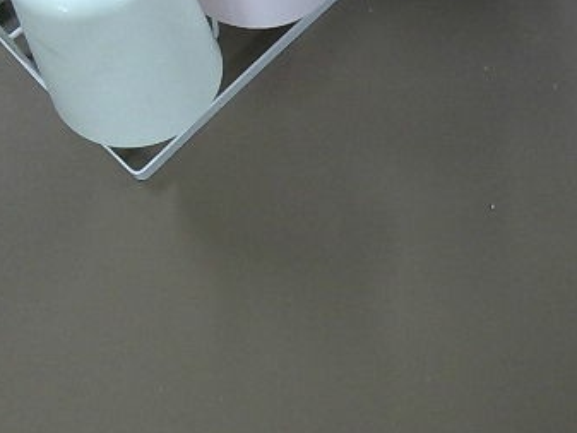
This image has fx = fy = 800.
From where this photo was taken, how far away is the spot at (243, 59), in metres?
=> 0.43 metres
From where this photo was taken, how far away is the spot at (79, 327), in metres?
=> 0.41 metres
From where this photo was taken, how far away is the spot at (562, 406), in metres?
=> 0.40 metres
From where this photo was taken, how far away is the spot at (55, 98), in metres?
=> 0.33 metres
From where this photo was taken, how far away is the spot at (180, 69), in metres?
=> 0.31 metres
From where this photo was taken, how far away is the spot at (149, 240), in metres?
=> 0.42 metres
